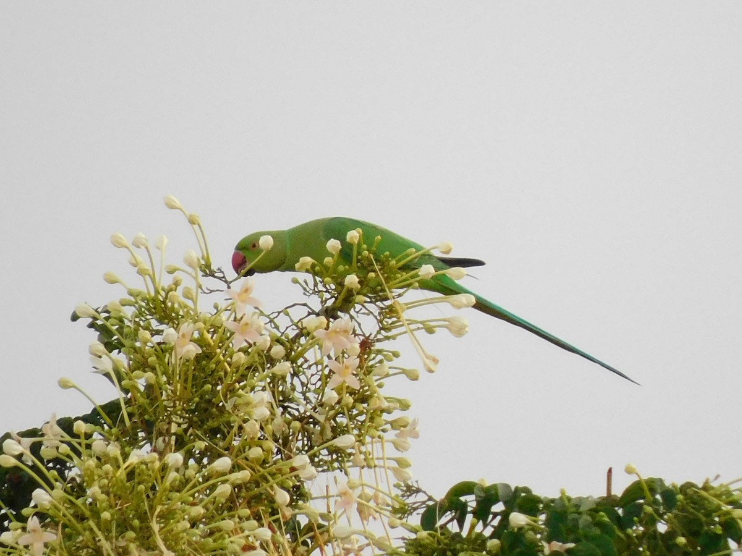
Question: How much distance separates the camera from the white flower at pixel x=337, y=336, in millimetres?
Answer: Looks like 1144 mm.

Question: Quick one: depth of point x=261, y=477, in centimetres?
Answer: 114.5 cm from the camera.

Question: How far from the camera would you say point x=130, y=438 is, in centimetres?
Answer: 116.1 cm, roughly.

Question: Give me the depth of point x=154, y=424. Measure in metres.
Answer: About 1.164 m from the camera.

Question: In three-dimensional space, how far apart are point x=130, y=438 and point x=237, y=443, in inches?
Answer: About 4.0 in.

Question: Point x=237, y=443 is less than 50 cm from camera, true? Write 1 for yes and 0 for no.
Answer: 0

